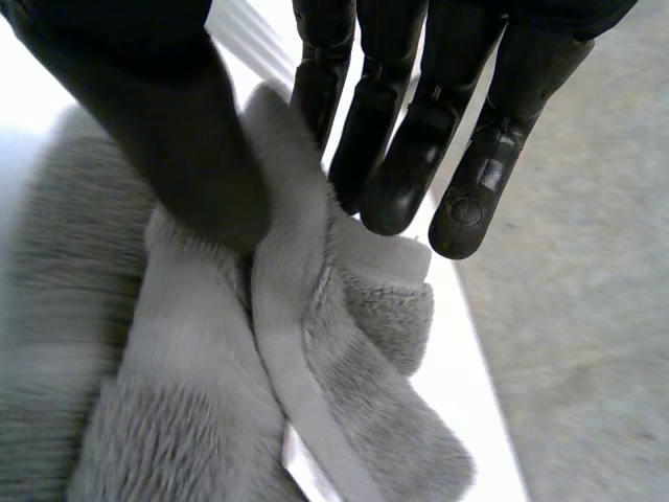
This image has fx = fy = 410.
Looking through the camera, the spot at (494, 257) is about 25 inches away.
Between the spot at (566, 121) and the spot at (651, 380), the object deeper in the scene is the spot at (566, 121).
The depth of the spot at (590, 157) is 23 inches.
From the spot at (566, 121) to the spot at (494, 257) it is 9 inches.
